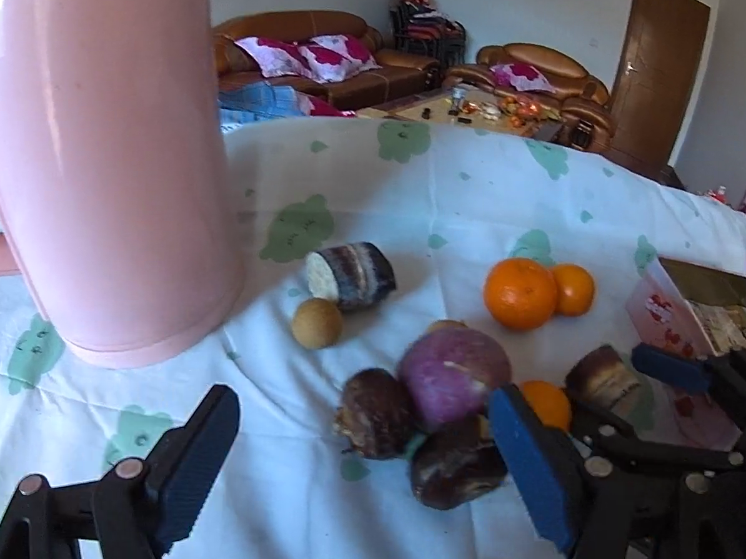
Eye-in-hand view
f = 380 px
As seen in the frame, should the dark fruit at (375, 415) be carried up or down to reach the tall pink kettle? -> up
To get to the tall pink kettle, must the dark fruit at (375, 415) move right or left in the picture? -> left
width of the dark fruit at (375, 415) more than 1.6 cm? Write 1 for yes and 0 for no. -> 1
